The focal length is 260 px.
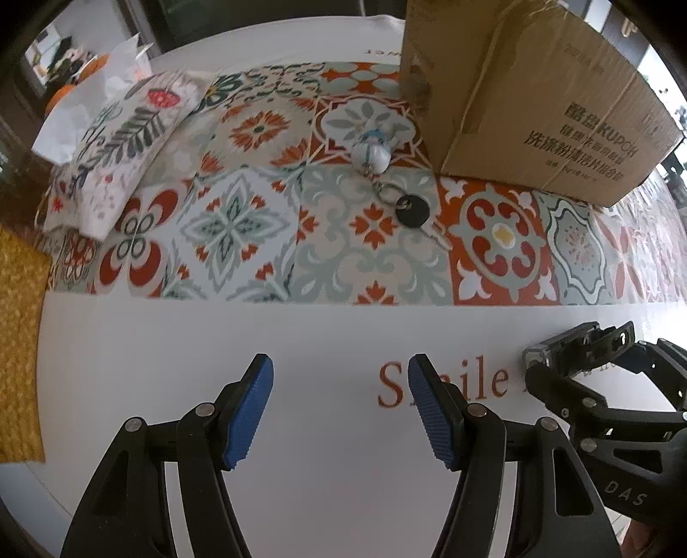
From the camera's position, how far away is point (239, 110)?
0.198 metres

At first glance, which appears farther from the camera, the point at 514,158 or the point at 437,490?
the point at 514,158

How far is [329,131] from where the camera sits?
0.600 feet

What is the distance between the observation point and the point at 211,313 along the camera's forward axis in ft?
0.472

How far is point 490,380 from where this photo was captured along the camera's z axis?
0.130m

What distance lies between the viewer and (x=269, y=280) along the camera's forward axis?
14.9 centimetres

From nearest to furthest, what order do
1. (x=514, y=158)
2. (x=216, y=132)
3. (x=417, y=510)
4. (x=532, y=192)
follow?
1. (x=417, y=510)
2. (x=514, y=158)
3. (x=532, y=192)
4. (x=216, y=132)

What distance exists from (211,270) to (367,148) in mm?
123

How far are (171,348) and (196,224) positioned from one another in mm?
85

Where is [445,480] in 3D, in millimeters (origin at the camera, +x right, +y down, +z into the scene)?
(60, 108, 115)

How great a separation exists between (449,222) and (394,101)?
0.464 feet

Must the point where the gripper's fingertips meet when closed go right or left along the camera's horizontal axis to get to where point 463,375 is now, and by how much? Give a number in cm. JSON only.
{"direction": "right", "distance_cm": 6.9}

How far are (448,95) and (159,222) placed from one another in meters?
0.219

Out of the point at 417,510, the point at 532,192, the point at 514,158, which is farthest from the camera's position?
the point at 532,192

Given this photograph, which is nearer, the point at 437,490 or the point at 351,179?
the point at 437,490

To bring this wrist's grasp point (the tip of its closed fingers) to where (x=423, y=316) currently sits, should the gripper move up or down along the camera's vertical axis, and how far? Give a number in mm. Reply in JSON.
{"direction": "up", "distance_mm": 21}

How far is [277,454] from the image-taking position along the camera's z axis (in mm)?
122

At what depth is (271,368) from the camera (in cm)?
11.3

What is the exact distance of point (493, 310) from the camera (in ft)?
0.465

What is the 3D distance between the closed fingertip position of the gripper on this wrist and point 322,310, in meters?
0.030

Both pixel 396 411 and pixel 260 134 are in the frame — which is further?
pixel 260 134

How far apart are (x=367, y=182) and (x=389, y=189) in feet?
0.051

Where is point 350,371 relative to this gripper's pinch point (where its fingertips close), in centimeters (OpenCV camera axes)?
(0.5, 0.7, 0.4)

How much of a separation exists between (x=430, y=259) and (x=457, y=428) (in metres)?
0.105

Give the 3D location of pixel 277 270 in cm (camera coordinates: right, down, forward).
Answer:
(-3.7, -1.3, 15.1)

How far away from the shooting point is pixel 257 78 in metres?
0.218

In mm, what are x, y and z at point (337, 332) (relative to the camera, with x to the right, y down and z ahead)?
(-2, 22, 140)
